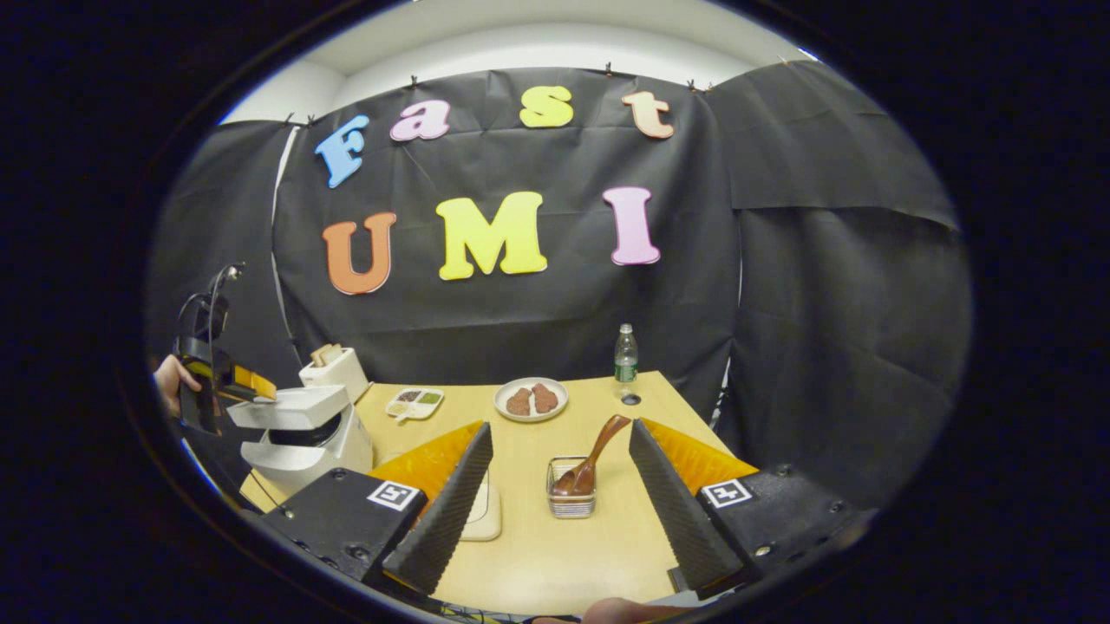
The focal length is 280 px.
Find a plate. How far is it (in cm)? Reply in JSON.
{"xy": [506, 391], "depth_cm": 77.1}
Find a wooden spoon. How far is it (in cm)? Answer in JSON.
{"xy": [576, 482], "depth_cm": 35.0}
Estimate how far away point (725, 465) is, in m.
0.081
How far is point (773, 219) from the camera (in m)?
0.682
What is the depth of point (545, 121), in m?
0.784
